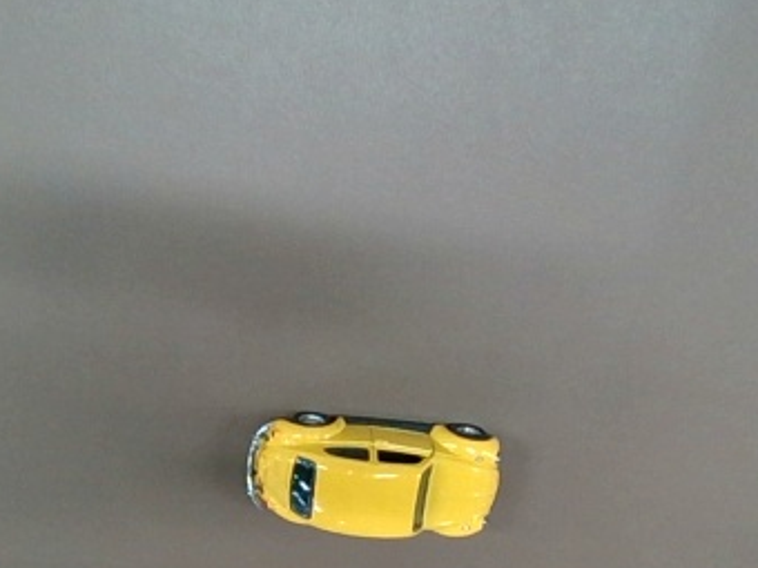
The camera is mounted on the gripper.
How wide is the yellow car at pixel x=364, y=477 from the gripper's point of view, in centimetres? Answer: About 4.9 cm across.
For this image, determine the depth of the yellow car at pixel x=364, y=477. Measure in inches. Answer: Roughly 13.9 in from the viewpoint.
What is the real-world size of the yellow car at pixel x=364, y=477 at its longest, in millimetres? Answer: I'd say 106 mm.
